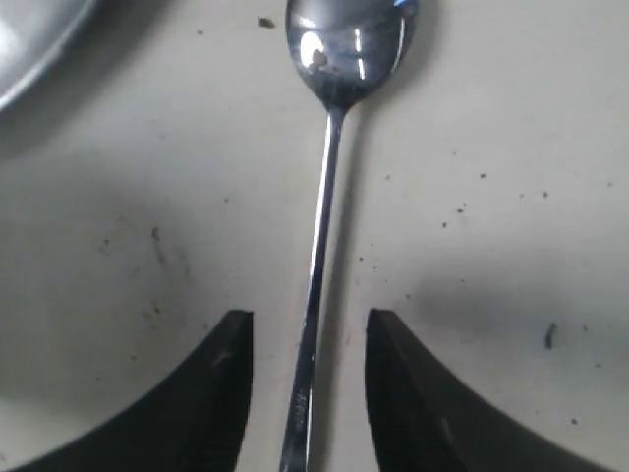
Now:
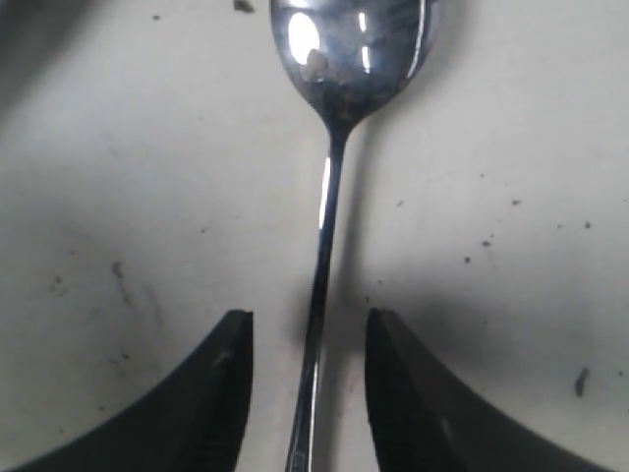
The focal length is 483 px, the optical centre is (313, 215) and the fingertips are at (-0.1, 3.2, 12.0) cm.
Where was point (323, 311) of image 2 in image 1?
[322, 273]
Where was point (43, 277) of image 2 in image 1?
[94, 239]
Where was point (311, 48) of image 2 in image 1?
[314, 49]
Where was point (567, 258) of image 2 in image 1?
[529, 223]
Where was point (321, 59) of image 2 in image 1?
[322, 57]
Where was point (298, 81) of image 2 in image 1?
[304, 74]
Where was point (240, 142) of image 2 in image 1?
[258, 127]
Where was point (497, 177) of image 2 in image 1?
[466, 155]
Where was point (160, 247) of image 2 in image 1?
[191, 214]
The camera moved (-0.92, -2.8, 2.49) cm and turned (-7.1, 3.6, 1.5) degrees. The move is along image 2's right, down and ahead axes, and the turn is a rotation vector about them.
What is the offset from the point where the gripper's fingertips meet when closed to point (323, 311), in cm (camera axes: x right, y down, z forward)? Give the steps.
Same point in image 1: (322, 273)
Lens distortion: small
Without the rotation = (322, 273) rotated by (7.1, -3.6, -1.5) degrees = (292, 213)
Disparity in y = 213 − 311 = -98 px
Pixels from centre = 213 − 215 = -2 px
Depth = (focal length × move down − pixels from centre × move ahead) ÷ disparity = (483 × (-2.8) − (-2) × 2.49) ÷ (-98) = (-1352.4 − (-4.98)) ÷ (-98) = -1347.42 ÷ (-98) = 13.7 cm
Right of the camera = (x − centre x) × depth ÷ focal length = (323 − 313) × 13.7 ÷ 483 = 0.3 cm
Down from the camera = (y − centre y) × depth ÷ focal length = (311 − 215) × 13.7 ÷ 483 = 2.7 cm
From the fingertips = (right, down, depth) − fingertips = (0.3, 2.7, 13.7) − (-0.1, 3.2, 12.0) = (0.4, -0.5, 1.7) cm
Would closing now pinch that exact spot? no
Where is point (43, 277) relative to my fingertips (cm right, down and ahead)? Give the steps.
Same point in image 1: (94, 239)
Lens distortion: small
Without the rotation = (94, 239) rotated by (7.1, -3.6, -1.5) degrees = (56, 185)
Disparity in y = 185 − 277 = -92 px
Pixels from centre = 185 − 215 = -30 px
Depth = (focal length × move down − pixels from centre × move ahead) ÷ disparity = (483 × (-2.8) − (-30) × 2.49) ÷ (-92) = (-1352.4 − (-74.7)) ÷ (-92) = -1277.7 ÷ (-92) = 13.9 cm
Right of the camera = (x − centre x) × depth ÷ focal length = (43 − 313) × 13.9 ÷ 483 = -7.8 cm
Down from the camera = (y − centre y) × depth ÷ focal length = (277 − 215) × 13.9 ÷ 483 = 1.8 cm
From the fingertips = (right, down, depth) − fingertips = (-7.8, 1.8, 13.9) − (-0.1, 3.2, 12.0) = (-7.7, -1.4, 1.9) cm
Would closing now pinch that exact spot? no
